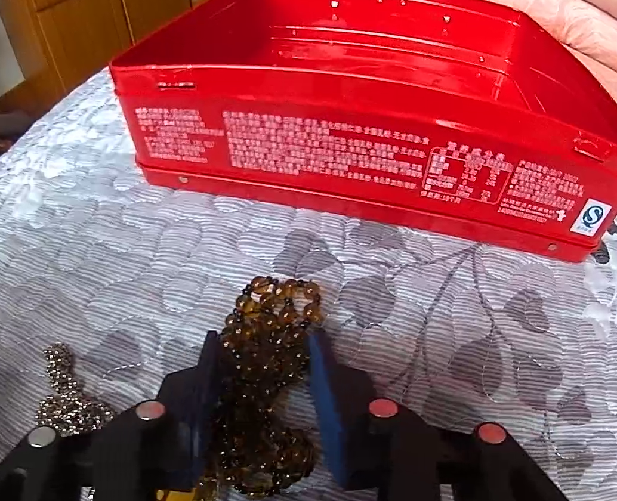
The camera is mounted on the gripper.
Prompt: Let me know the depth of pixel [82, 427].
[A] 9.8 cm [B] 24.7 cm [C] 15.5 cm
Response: [A]

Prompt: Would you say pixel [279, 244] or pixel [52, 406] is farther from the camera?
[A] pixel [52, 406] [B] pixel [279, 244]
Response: [B]

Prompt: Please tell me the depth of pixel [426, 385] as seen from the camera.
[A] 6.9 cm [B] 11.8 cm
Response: [B]

